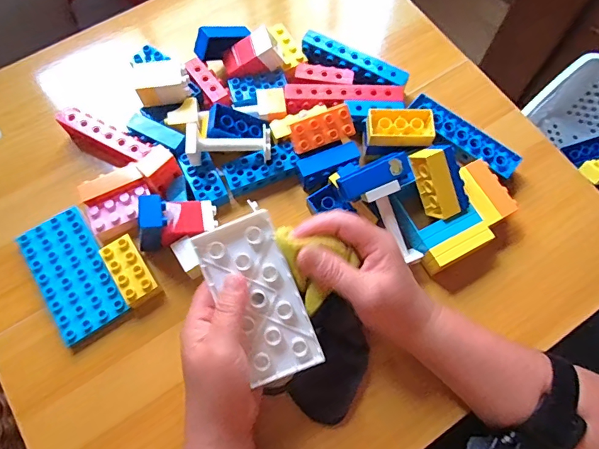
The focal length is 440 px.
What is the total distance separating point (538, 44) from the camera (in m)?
0.809

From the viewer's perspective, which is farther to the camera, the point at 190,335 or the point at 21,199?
the point at 21,199

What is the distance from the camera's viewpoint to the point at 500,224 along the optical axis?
1.487ft

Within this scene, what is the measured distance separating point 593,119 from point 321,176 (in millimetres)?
515

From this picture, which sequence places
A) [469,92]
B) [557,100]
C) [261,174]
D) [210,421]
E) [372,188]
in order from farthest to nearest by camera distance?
[557,100]
[469,92]
[261,174]
[372,188]
[210,421]

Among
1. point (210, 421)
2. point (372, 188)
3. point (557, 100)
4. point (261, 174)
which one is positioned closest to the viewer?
point (210, 421)

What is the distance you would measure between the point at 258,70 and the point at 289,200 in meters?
0.160

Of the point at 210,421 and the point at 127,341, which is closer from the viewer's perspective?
the point at 210,421

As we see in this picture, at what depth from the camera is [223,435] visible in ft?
1.038

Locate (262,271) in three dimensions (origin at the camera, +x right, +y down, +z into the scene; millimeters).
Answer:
(-29, 38, 350)

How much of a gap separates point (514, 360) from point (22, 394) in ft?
1.391

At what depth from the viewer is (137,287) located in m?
0.411

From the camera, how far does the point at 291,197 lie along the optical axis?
46.5 cm

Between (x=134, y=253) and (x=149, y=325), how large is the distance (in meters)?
0.071

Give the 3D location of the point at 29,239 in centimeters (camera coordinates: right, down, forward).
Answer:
(-27.0, 1.5, 44.0)

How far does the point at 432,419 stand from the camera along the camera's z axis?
40.4cm

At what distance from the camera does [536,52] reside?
0.821 meters

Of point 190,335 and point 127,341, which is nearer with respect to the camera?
point 190,335

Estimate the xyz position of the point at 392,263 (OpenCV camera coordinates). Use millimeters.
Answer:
(72, 30, 341)

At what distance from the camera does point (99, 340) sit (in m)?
0.422

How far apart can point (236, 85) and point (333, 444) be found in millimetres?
388

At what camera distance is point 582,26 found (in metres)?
0.735

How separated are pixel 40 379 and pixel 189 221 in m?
0.196
